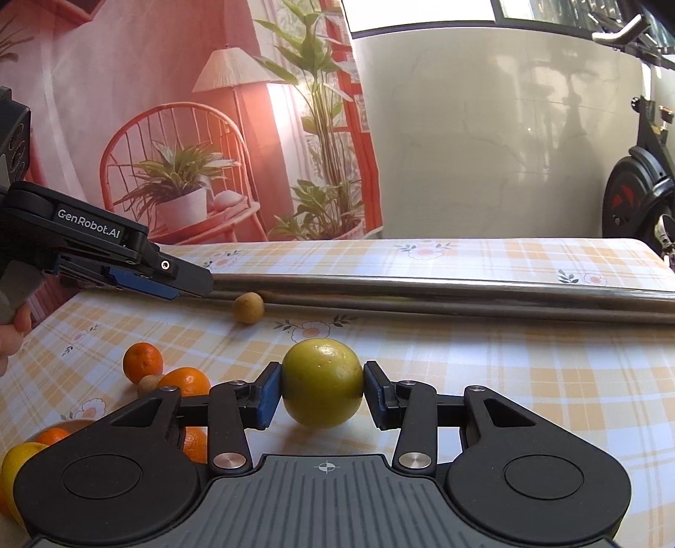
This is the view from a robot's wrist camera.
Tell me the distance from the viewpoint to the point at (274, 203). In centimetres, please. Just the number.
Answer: 90.3
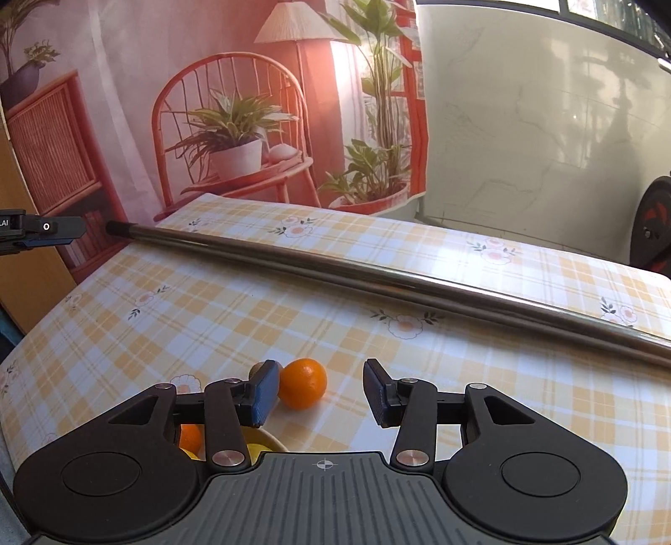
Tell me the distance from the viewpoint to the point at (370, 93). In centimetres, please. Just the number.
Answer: 80.8
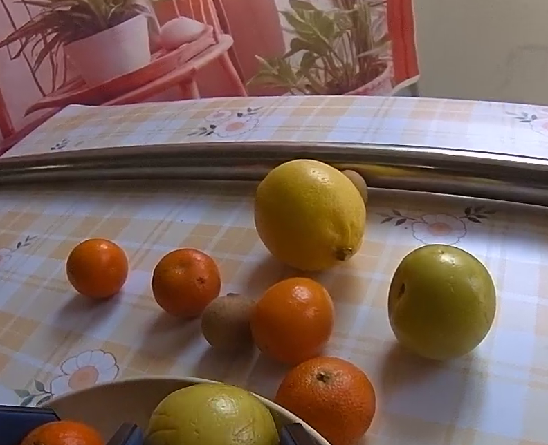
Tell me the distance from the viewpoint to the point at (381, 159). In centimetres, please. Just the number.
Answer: 30.7
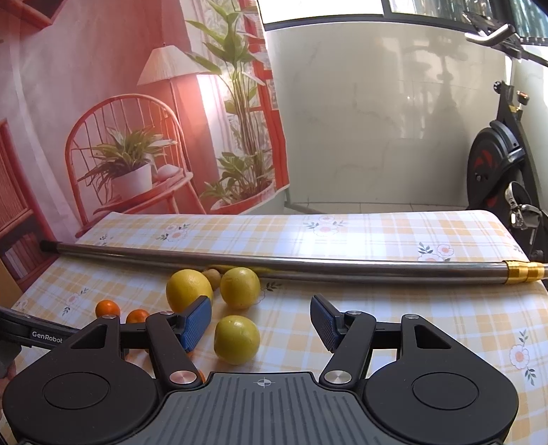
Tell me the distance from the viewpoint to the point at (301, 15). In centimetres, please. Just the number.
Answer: 106.8
